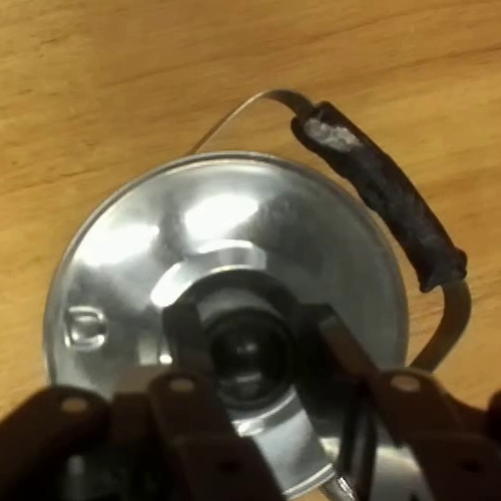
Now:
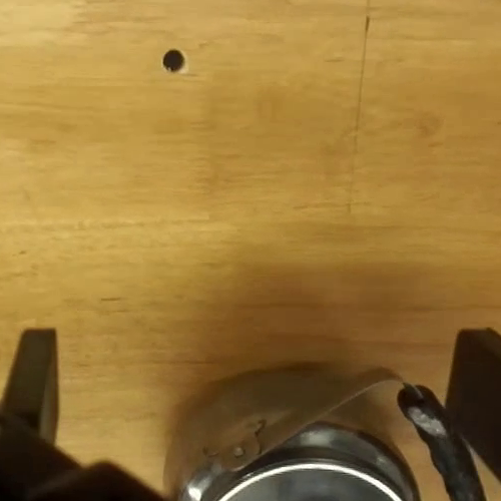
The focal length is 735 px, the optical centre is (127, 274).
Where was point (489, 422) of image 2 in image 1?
on the gripper
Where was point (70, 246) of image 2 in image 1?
out of view
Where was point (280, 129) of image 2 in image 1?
out of view
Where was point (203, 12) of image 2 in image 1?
out of view
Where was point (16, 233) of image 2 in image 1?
out of view
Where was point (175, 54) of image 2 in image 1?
out of view
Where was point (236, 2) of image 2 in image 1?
out of view
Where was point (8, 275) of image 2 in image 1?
out of view
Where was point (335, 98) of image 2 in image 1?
out of view
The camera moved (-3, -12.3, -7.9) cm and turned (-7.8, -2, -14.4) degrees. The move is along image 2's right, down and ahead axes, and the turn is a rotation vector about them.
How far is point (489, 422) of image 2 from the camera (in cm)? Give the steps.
Match in image 1: it moves with the camera, so can't triangulate
Estimated depth ≈ 14.6 cm
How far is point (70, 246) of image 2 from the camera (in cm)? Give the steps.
Match in image 1: out of view, so can't triangulate
Estimated depth ≈ 34.0 cm
